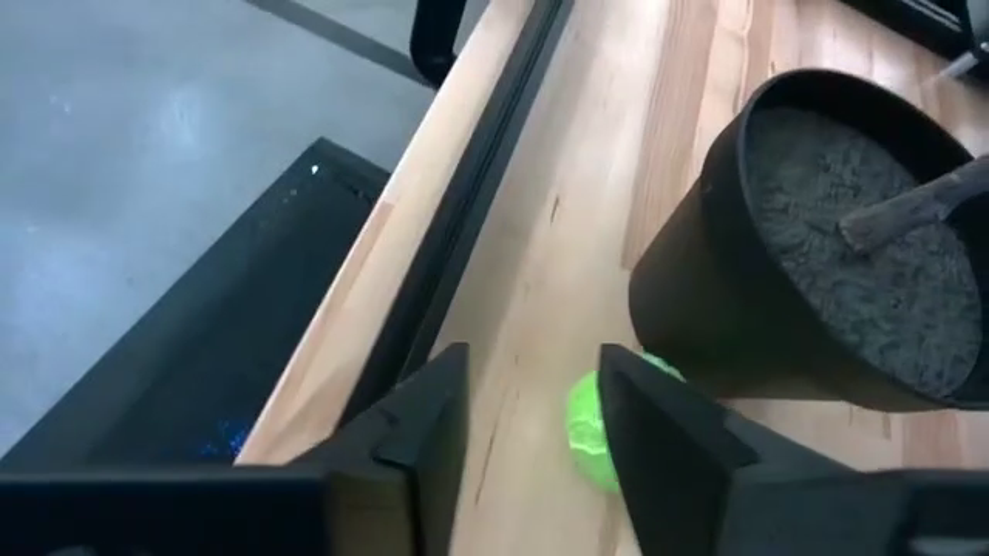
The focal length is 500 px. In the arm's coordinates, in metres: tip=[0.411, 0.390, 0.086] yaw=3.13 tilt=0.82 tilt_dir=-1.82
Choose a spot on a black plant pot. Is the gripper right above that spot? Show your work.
Black plant pot: at (804, 246)
Where the gripper would land: (471, 430)
Gap right in the image ≈ 0.091 m
Gap up in the image ≈ 0.048 m
Image right, in the arm's axes = (cos(yaw), sin(yaw)) = (cos(3.13), sin(3.13)) = (-1.000, 0.012)
Image up, in the arm's axes = (-sin(yaw), cos(yaw)) = (-0.012, -1.000)
Move = gap right * image right + gap up * image up = 0.091 * (-1.000, 0.012) + 0.048 * (-0.012, -1.000) = (-0.092, -0.047) m
New position = tip + move = (0.411, 0.390) + (-0.092, -0.047) = (0.319, 0.343) m
Length of the move = sqrt((-0.092)^2 + (-0.047)^2) = 0.103 m
Lined up (within 0.02 m)? 0.103 >= 0.02, so no
